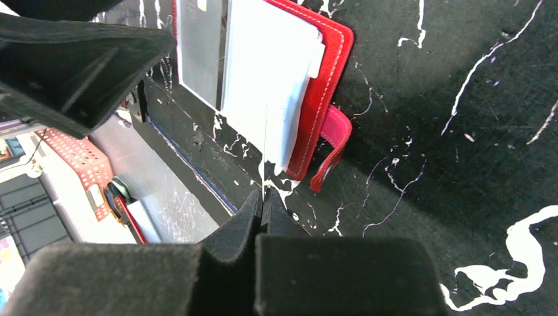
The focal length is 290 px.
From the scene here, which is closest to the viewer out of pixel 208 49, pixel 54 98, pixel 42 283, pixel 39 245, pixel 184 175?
pixel 42 283

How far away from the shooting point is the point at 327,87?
0.152 meters

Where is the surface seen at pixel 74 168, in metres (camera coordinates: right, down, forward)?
(-0.481, 0.017, 0.663)

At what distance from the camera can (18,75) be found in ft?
0.461

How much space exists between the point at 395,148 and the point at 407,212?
1.48 inches

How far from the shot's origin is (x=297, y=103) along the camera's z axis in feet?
0.544

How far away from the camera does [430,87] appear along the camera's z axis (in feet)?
0.399

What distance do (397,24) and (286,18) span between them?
5.7 cm

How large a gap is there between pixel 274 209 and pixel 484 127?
0.296ft

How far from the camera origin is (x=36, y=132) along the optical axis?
72.2 cm

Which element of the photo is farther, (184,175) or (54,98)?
(184,175)

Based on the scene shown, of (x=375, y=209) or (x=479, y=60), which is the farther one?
(x=375, y=209)

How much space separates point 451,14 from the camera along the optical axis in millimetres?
106

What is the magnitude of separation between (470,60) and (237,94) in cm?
14.0

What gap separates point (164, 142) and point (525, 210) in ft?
1.207

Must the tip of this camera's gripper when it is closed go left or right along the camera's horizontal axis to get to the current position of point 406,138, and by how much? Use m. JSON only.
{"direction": "right", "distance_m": 0.070}

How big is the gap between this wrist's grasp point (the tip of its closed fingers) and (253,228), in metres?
0.060

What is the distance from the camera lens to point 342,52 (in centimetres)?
13.9

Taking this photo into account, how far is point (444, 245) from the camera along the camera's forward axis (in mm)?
147

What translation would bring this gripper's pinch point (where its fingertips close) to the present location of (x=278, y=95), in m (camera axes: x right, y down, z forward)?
(0.007, -0.056, 0.019)

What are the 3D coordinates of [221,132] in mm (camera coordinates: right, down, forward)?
(-53, -26, 262)

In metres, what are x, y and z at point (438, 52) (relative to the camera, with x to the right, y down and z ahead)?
(0.064, -0.044, 0.114)

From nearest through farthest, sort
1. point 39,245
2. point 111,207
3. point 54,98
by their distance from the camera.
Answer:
point 54,98, point 111,207, point 39,245

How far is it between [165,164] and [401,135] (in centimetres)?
35.5

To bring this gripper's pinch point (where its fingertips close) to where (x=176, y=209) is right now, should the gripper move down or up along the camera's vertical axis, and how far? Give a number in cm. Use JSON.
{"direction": "down", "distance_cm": 6.1}

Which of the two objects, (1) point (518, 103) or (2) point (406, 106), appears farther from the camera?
(2) point (406, 106)

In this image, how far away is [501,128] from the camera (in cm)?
10.9
